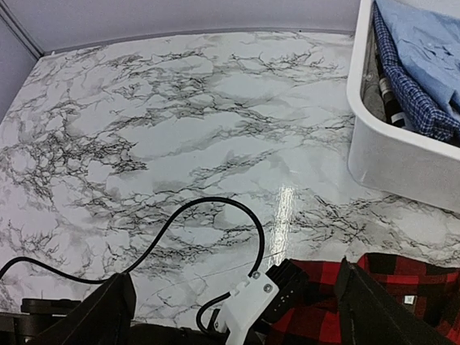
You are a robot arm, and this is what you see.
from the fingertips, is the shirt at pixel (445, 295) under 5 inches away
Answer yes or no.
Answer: no
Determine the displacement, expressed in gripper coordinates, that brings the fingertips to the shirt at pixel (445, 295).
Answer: 9.6 inches right; 6.1 inches down; 2.3 inches forward
